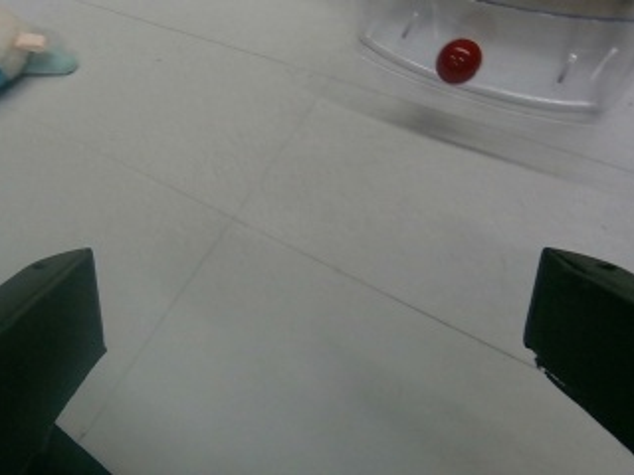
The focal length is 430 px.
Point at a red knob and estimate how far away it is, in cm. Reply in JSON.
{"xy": [460, 54], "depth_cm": 16.8}
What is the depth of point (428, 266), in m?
0.170
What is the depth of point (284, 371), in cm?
16.3
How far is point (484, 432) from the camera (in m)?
0.143
